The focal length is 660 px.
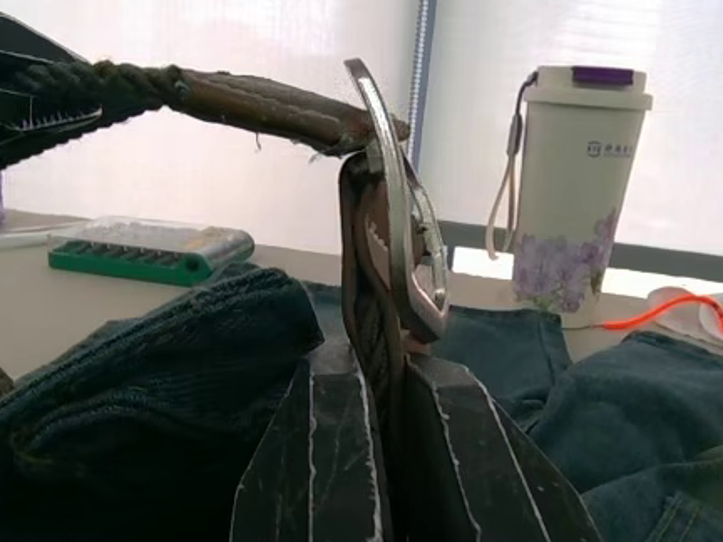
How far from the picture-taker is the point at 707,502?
0.249 metres

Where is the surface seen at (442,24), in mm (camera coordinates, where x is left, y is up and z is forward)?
(-97, 299, 810)

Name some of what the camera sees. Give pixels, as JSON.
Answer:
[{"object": "stiff buckle", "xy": [400, 208]}]

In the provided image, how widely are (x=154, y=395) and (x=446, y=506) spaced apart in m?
0.044

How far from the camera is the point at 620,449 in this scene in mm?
275

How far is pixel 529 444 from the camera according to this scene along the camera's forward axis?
0.072 metres

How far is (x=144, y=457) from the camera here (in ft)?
0.292

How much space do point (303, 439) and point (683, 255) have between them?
0.769 metres

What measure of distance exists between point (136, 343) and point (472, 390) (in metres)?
0.044

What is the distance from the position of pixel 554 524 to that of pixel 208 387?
0.164 feet

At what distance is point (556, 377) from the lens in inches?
14.59

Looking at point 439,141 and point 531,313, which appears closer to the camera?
point 531,313

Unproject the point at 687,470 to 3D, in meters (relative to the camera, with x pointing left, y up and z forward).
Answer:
(-0.131, -0.080, 0.267)

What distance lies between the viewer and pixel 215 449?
0.309 feet

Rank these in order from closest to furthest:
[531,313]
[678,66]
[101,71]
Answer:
1. [101,71]
2. [531,313]
3. [678,66]

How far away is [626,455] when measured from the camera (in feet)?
0.894

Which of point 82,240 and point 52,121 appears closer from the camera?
point 52,121

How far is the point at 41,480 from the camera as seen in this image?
8.5 centimetres
